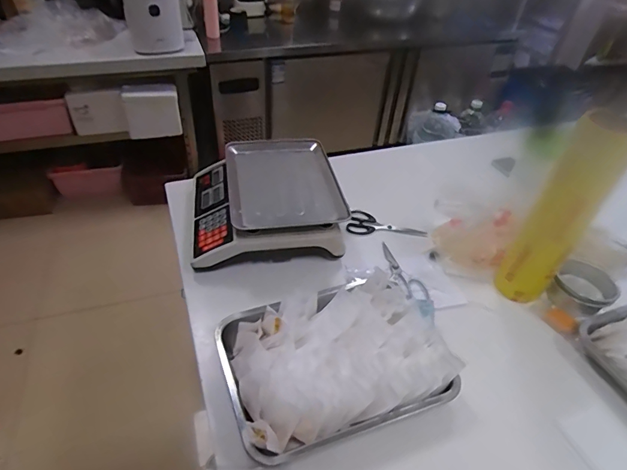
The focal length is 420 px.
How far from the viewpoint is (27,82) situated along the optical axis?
2056 mm

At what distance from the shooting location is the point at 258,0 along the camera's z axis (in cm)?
226.9

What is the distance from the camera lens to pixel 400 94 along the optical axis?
2.407 m

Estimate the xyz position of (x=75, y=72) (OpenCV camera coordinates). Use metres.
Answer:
(-1.196, -0.816, 2.047)

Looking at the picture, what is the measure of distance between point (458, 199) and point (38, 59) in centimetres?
218.2

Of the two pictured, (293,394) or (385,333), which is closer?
(293,394)

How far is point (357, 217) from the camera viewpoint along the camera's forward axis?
3.269 ft

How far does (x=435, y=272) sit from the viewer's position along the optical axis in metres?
0.897

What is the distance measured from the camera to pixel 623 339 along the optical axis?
730mm

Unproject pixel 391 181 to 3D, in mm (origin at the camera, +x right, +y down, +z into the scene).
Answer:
(247, -172, 1347)

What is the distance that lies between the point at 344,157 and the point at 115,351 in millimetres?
1346

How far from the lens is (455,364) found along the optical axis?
2.159 feet

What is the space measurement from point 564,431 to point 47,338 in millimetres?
1901

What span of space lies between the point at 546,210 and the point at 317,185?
42.7cm

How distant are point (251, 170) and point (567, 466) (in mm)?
783

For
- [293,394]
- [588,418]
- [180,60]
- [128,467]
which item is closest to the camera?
[293,394]

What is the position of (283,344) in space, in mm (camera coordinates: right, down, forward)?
(-50, 181, 681)

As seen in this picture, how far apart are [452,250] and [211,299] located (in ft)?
1.719

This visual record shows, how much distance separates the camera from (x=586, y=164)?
2.210 feet

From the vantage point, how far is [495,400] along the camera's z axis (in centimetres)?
65.3

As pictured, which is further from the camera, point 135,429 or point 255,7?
point 255,7

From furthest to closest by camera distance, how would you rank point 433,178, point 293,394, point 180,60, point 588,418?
1. point 180,60
2. point 433,178
3. point 588,418
4. point 293,394

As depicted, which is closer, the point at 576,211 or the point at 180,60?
the point at 576,211
